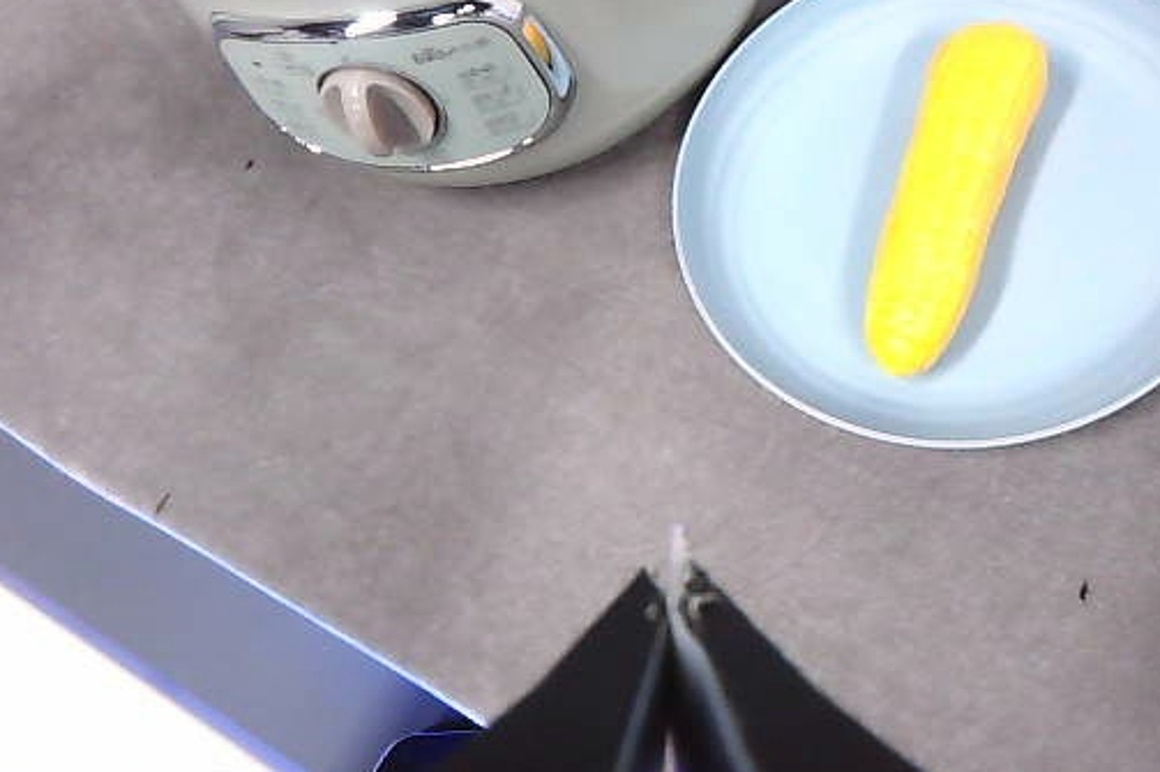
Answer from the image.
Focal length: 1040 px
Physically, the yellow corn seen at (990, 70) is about 13 centimeters in length.
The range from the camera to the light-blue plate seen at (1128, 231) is 37 centimeters.
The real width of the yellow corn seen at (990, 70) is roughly 3 centimeters.
